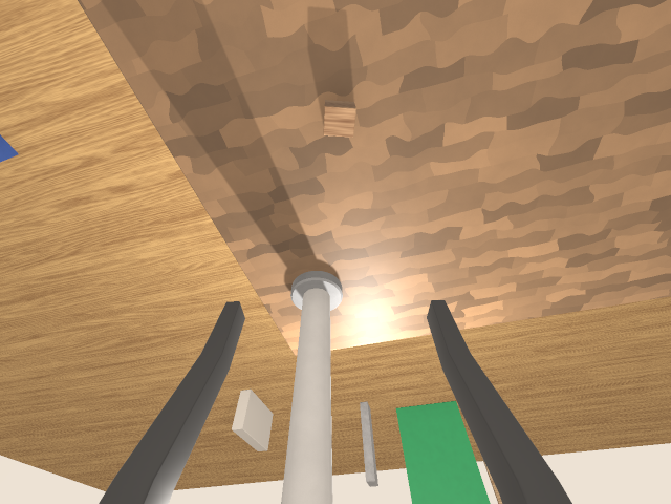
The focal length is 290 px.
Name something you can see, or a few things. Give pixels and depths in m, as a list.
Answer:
- block (339,118): 0.306 m

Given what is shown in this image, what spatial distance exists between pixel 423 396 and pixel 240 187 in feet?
8.647

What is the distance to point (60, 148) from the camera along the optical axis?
113.7 centimetres

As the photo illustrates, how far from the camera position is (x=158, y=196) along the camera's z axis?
1.274 m

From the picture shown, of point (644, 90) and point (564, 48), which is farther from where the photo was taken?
point (644, 90)

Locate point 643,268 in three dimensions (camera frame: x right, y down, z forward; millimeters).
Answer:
(526, 28, 493)

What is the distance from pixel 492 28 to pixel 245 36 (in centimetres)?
24.6

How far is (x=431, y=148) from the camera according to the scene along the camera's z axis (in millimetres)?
360

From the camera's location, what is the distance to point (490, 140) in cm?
35.5

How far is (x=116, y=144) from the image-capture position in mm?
1130

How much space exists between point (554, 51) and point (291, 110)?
283mm

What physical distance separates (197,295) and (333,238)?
148.3cm

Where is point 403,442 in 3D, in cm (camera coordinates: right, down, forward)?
(56.3, 158.5, 240.2)

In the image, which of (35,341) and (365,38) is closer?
(365,38)

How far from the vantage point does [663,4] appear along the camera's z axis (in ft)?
0.911

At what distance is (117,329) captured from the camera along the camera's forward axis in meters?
1.848

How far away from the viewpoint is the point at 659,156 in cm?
37.1

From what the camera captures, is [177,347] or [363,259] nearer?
[363,259]
